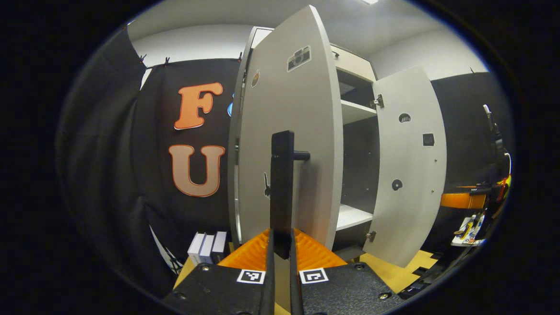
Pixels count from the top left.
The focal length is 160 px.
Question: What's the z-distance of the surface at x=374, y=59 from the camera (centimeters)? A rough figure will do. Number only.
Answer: 85

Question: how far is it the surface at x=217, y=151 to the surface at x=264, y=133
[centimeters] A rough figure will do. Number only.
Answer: 60

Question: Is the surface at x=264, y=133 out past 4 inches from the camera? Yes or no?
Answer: Yes

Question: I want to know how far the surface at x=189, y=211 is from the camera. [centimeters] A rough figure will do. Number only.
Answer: 70

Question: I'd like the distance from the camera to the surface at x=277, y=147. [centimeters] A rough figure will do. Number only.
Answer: 13

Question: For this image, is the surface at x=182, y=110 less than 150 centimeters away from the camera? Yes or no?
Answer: Yes

